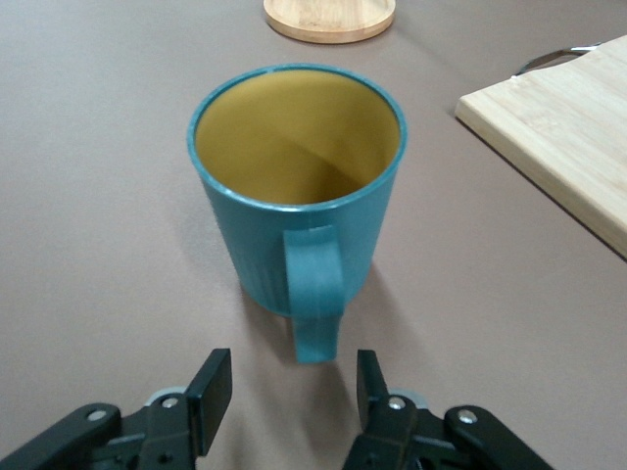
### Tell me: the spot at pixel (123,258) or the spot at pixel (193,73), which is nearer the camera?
The spot at pixel (123,258)

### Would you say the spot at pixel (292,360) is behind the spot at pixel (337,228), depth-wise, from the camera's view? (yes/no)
Yes

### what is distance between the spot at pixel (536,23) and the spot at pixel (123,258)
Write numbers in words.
Forty-five centimetres

